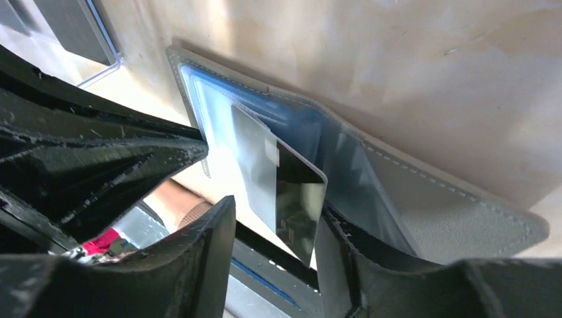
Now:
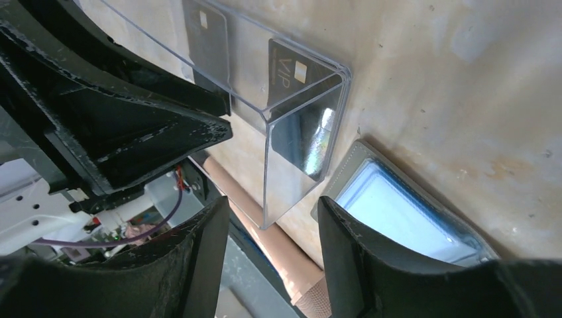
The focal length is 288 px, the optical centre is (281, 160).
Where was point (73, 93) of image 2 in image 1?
moved
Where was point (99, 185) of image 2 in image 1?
moved
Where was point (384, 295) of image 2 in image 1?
on the gripper
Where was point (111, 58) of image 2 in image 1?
moved
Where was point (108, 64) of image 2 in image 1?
moved
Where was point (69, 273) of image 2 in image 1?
on the gripper
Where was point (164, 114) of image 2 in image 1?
moved
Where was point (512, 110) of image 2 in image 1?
out of view
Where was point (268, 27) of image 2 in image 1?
out of view
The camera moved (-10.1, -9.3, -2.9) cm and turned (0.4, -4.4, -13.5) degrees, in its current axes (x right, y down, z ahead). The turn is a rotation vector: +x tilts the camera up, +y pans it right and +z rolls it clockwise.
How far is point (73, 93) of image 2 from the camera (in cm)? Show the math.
Same point in image 1: it moved, so can't triangulate
Estimated depth ≈ 14.1 cm
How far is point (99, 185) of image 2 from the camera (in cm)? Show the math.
Same point in image 1: it moved, so can't triangulate
Estimated depth ≈ 16.0 cm
